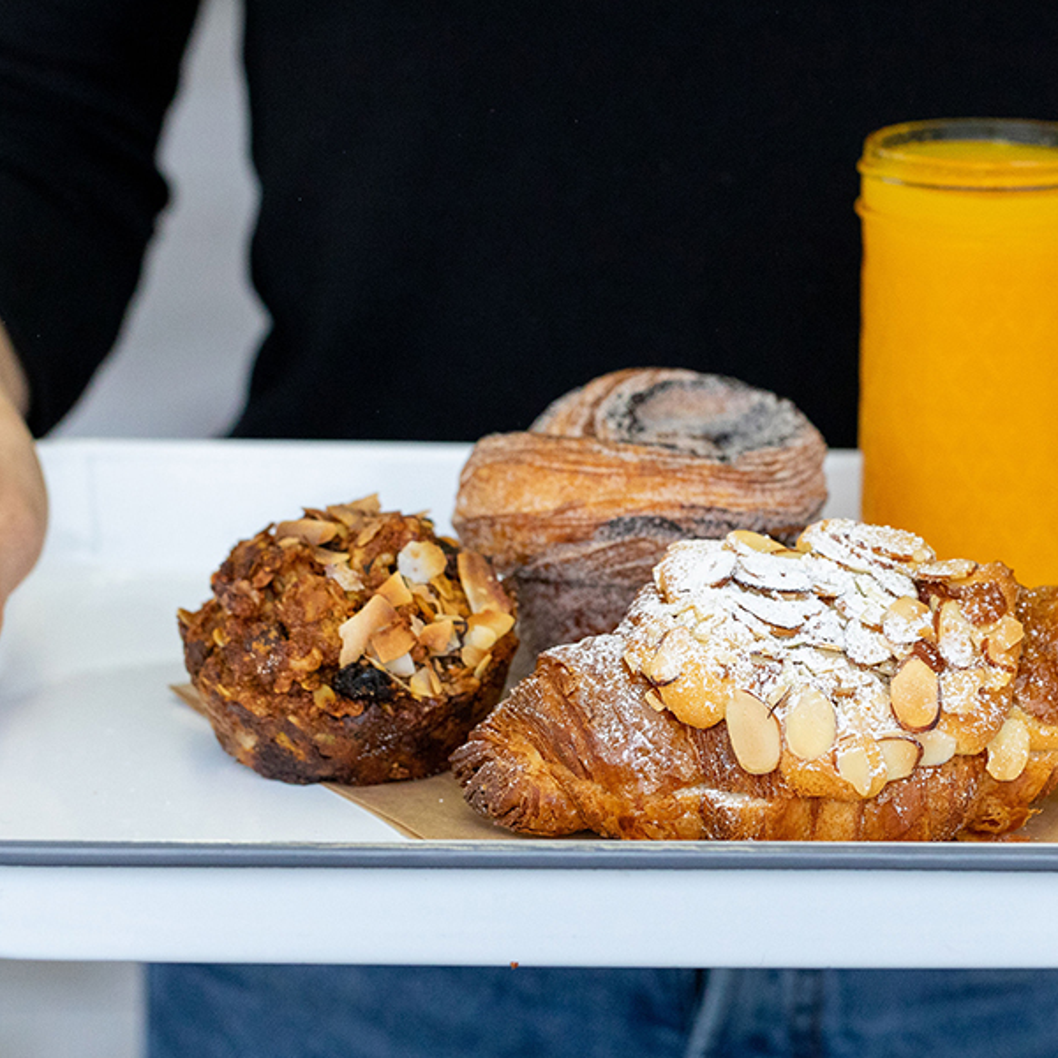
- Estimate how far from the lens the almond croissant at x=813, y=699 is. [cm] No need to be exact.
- 60 cm
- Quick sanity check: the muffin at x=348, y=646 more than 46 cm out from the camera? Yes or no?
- Yes
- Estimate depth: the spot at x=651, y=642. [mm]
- 616 mm
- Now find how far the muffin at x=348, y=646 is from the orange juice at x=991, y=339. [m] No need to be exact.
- 0.19 m
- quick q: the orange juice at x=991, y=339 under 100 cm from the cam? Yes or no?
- Yes
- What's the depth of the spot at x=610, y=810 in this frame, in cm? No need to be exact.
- 61 cm
